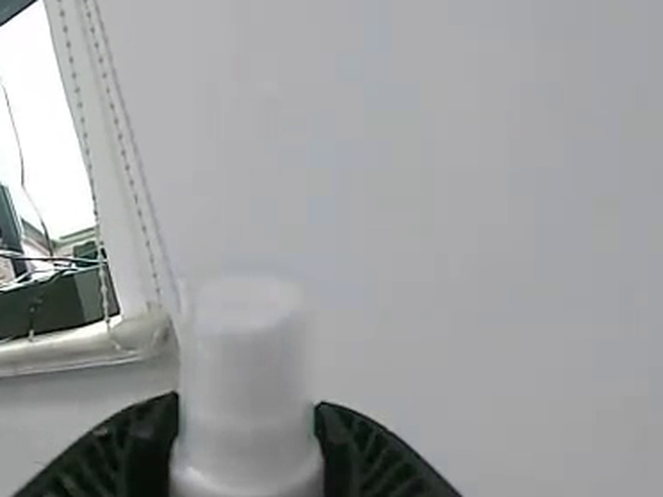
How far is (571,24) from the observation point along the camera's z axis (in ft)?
1.481

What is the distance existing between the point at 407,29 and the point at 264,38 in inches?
4.23

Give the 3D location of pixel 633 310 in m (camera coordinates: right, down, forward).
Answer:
(0.175, 0.036, 0.475)

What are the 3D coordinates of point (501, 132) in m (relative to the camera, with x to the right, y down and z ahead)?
(0.102, -0.070, 0.489)

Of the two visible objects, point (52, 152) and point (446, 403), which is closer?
point (446, 403)

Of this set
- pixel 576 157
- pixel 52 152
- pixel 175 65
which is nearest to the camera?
pixel 576 157

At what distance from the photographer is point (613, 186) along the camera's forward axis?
466mm

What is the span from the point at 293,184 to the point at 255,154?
3.8 cm

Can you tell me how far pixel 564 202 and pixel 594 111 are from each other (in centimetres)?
5.5

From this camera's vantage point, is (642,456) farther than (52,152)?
No

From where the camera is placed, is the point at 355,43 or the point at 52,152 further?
the point at 52,152

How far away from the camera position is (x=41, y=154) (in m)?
0.892

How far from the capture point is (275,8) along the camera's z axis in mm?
542

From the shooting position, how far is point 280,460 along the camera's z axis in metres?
0.116

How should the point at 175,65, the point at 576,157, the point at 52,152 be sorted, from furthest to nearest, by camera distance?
the point at 52,152
the point at 175,65
the point at 576,157

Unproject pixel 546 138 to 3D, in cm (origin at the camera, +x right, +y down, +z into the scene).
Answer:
(12.5, -6.5, 47.7)

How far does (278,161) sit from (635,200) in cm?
23.9

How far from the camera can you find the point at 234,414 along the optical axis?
0.114 meters

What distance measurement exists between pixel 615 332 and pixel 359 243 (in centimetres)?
17.4

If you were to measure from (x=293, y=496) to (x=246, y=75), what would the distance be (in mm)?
483

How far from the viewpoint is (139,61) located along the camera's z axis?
0.613 meters

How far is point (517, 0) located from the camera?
18.14 inches

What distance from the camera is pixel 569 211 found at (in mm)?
480
